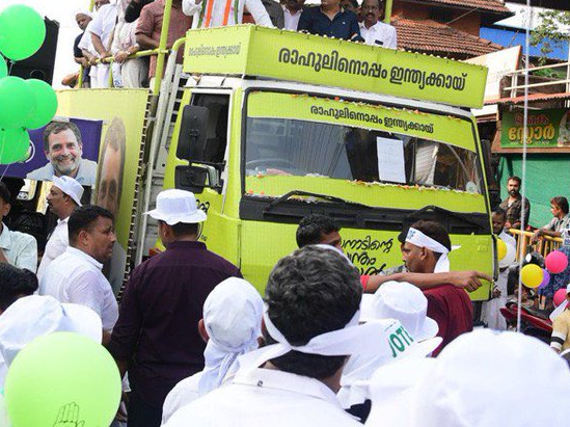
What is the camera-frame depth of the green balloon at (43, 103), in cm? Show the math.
Edges: (36, 79), (37, 128)
Real size parallel to the image plane ≈ 32.2 cm
Size in pixels = √((37 − 36)² + (128 − 79)²) = 49 px
Focal length ≈ 890 px
Depth = focal length × real size / size in pixels = 890 × 32.2 / 49 = 584.9 cm
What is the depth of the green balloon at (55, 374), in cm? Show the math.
Edges: (5, 379), (121, 379)
Real size parallel to the image plane ≈ 31.7 cm
Size in pixels = 121 − 5 = 116 px
Depth = focal length × real size / size in pixels = 890 × 31.7 / 116 = 243.2 cm
